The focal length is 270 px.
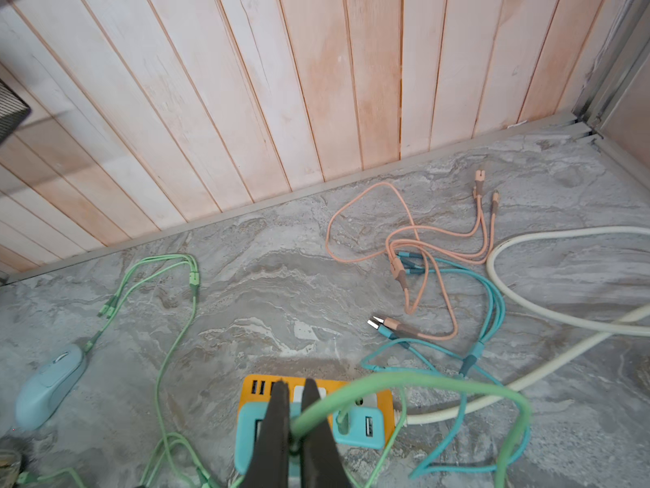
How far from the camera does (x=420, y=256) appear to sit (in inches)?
14.67

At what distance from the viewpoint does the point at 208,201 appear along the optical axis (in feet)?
1.675

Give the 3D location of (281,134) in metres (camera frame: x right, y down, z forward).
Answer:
(-0.072, -0.164, 0.432)

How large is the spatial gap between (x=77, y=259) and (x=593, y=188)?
2.899ft

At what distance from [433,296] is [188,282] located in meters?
0.372

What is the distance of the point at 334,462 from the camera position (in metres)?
0.062

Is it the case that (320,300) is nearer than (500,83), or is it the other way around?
(320,300)

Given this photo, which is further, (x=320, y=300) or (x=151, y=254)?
(x=151, y=254)

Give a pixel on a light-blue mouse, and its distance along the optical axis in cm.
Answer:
(48, 384), 34.7 cm

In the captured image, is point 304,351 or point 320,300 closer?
point 304,351

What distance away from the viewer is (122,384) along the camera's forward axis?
0.363 metres

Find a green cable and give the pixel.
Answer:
(176, 338)

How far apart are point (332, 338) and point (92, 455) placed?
0.336 meters

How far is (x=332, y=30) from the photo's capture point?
0.338m

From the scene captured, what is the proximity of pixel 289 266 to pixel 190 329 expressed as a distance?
0.566ft

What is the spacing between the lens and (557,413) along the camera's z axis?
27.3cm

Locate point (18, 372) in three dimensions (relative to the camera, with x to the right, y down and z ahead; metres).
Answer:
(-0.518, 0.203, 0.408)

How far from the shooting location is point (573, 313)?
0.314 m

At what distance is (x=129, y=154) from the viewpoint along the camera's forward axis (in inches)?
16.35
